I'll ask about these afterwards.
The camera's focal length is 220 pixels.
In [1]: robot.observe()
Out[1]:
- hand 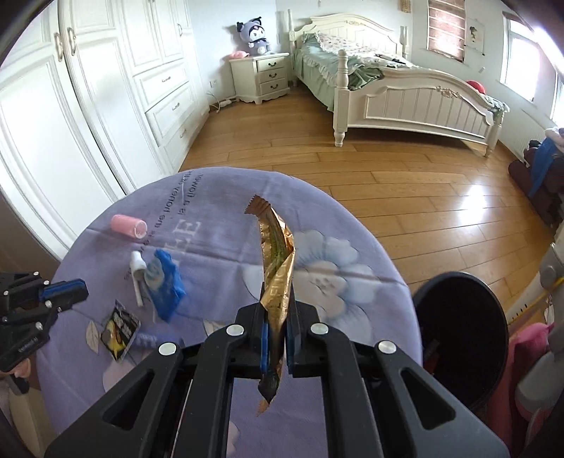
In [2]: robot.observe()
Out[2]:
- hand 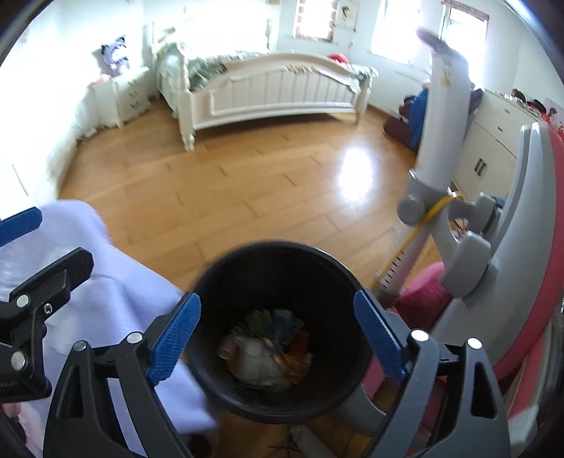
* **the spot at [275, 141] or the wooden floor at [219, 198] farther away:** The spot at [275, 141]
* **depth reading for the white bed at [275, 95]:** 1383mm
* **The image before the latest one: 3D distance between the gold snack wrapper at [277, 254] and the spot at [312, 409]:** 141mm
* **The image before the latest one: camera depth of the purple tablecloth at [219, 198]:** 292mm
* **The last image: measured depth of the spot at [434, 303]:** 287mm
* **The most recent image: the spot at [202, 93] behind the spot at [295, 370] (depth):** 670mm
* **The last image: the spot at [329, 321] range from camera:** 380mm
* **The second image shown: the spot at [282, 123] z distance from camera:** 1723mm
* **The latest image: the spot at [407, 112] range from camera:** 1643mm
